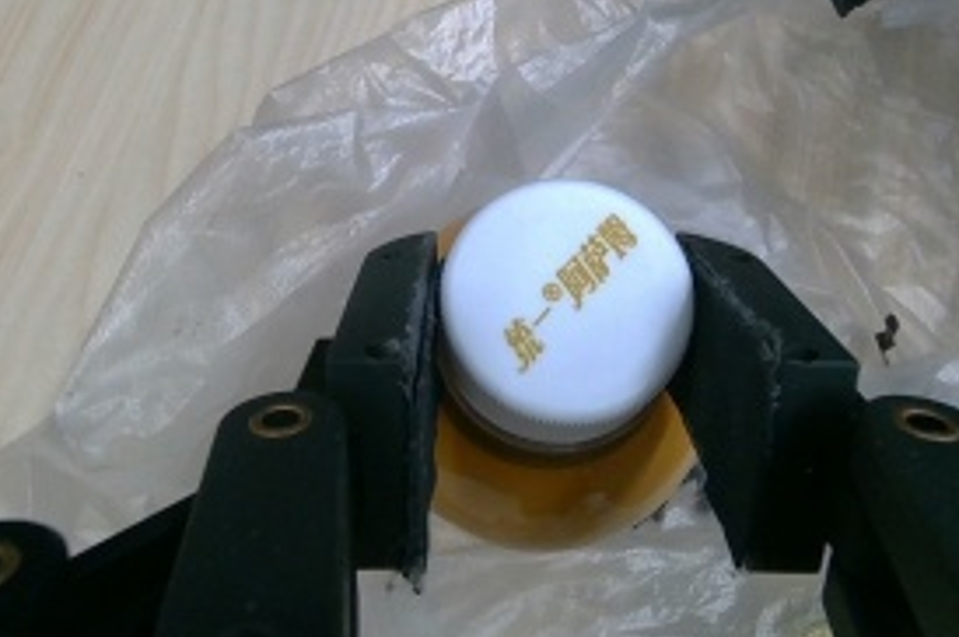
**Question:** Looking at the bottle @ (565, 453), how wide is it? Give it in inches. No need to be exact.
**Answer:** 1 in

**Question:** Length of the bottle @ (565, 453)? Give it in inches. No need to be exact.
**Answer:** 2 in

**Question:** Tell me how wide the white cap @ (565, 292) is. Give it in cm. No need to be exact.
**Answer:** 3 cm

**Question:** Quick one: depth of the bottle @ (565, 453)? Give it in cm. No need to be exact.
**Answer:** 10 cm

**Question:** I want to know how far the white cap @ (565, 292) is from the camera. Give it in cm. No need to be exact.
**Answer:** 9 cm

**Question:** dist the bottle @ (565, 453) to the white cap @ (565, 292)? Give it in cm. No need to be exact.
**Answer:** 2 cm

